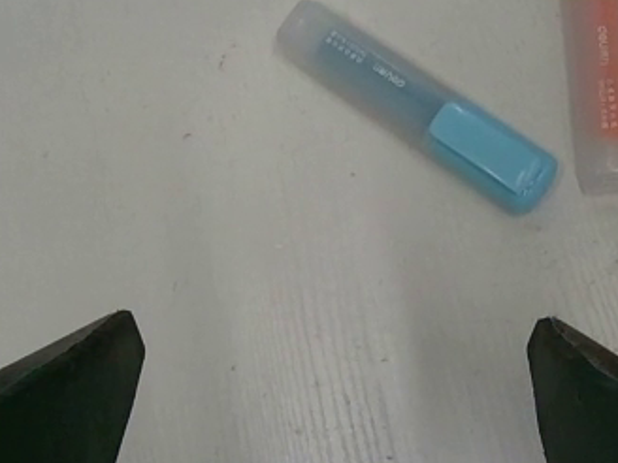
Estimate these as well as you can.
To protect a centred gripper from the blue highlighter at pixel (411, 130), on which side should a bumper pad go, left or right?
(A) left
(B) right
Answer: B
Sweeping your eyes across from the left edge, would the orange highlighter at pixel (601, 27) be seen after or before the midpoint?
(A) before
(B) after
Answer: B
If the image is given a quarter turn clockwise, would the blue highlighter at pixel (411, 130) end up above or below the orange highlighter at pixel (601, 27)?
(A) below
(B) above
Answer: B
